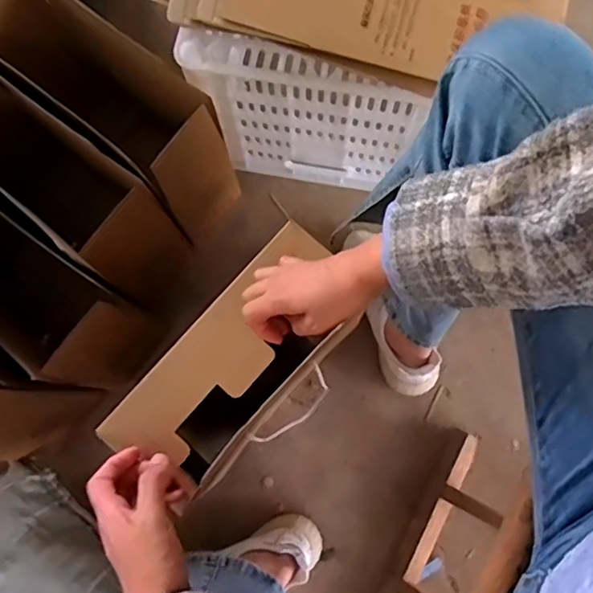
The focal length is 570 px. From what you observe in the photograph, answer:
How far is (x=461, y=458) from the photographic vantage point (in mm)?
831

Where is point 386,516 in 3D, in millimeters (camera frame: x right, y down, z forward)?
(131, 322, 841)

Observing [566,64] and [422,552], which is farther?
[422,552]

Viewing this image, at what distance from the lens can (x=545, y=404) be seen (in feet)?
1.516

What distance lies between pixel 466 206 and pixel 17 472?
66.8 cm

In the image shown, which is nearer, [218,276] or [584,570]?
[584,570]

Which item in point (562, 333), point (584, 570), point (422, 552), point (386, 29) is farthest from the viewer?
point (422, 552)

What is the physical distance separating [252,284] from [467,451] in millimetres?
459

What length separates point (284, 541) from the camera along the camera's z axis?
2.536 ft

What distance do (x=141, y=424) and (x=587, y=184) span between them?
431 millimetres

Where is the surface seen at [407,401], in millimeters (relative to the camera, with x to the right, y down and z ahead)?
(166, 157, 856)

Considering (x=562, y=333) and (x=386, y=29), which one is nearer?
(x=562, y=333)

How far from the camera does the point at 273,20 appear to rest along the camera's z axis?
2.032 feet

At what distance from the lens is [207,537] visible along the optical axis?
86.8cm

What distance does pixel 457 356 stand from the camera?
882 mm

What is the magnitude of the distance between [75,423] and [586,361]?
646mm

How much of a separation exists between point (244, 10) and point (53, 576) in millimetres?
706

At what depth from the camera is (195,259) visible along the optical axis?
0.904m

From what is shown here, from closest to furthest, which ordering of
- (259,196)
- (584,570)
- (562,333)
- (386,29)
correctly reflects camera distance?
(584,570), (562,333), (386,29), (259,196)

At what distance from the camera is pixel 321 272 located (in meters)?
0.489

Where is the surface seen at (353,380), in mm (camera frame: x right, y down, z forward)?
(86, 125, 856)

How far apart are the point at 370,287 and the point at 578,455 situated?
0.677 feet

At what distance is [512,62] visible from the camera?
15.67 inches
